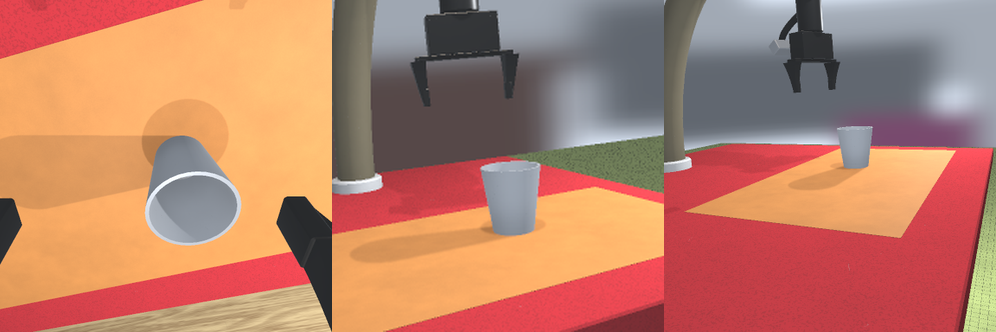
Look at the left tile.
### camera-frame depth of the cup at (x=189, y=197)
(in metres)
0.262 metres

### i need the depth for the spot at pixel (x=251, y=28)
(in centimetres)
21.7 centimetres

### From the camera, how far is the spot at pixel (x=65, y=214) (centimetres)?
30.0 centimetres

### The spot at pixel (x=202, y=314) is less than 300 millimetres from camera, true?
No

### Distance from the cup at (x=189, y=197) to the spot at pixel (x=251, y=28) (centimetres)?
15.0 centimetres

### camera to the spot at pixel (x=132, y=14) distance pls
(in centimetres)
20.5 centimetres

